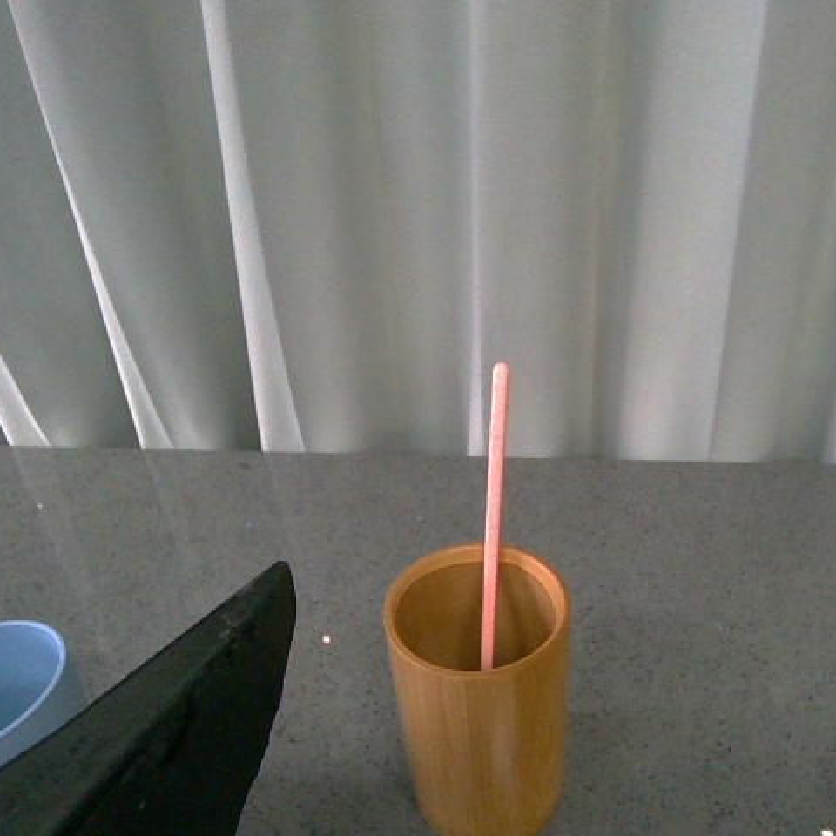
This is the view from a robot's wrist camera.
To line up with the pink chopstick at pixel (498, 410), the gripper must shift left.
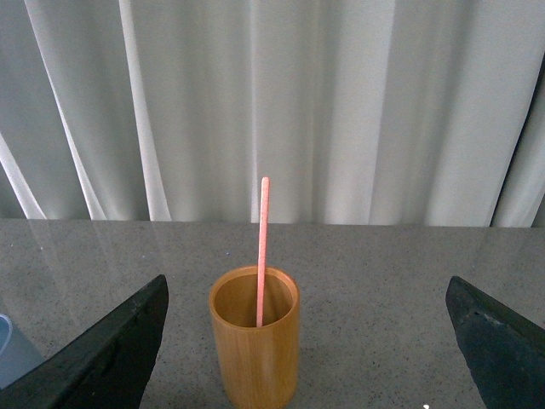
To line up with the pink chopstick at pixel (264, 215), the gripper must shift left.
